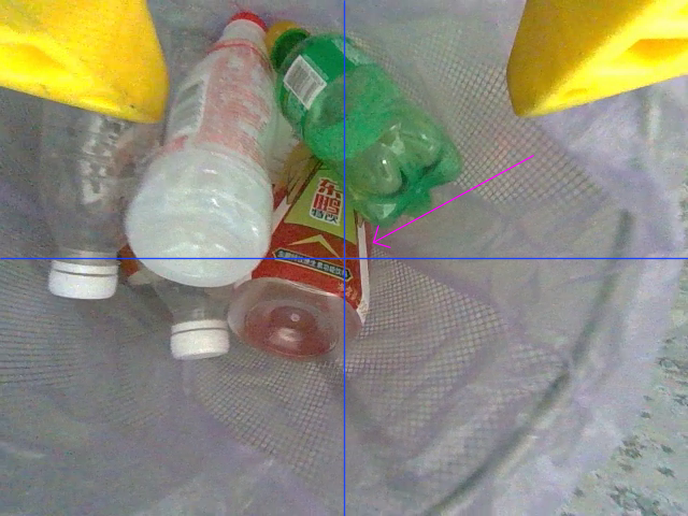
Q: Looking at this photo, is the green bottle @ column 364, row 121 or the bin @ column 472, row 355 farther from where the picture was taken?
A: green bottle
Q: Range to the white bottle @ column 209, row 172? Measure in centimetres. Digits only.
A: 16.1
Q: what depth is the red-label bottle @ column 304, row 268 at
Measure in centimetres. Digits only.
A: 19.7
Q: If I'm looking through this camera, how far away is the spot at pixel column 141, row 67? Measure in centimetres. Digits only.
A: 8.3
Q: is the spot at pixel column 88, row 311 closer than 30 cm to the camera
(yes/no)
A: yes
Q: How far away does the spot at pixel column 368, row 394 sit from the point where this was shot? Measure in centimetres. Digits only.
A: 19.1
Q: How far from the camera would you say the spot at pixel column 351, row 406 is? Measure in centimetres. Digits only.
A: 18.9
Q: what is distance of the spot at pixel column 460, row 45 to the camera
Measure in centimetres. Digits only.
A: 18.9
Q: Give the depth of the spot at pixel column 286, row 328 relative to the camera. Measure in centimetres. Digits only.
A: 21.8
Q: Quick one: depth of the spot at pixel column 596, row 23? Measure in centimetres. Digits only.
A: 6.4
